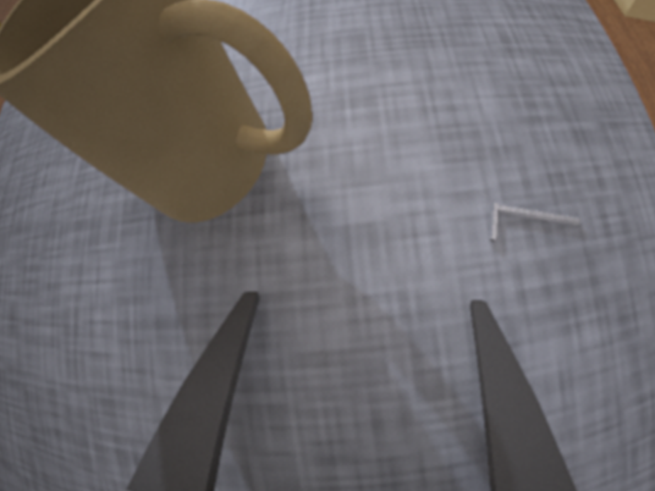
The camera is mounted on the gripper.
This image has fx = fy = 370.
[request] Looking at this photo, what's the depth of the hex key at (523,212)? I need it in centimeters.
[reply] The hex key at (523,212) appears at a camera distance of 14.3 cm.
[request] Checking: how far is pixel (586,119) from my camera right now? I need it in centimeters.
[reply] The range from the camera to pixel (586,119) is 15.1 cm.
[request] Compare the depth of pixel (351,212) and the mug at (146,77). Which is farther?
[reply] As for pixel (351,212) and the mug at (146,77), the farther away is pixel (351,212).
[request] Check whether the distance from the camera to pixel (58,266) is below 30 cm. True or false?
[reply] true
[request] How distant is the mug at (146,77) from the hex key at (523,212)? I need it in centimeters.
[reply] Going straight from the hex key at (523,212) to the mug at (146,77) covers 15.2 cm.
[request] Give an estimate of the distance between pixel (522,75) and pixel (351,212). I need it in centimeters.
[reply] In the real scene, pixel (522,75) and pixel (351,212) are separated by 12.1 cm, point to point.
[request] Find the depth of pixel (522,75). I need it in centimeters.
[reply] From where the picture was taken, pixel (522,75) is about 16.3 cm away.
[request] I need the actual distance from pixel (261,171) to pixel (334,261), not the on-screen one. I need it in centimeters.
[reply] The actual distance between pixel (261,171) and pixel (334,261) is close to 5.7 cm.
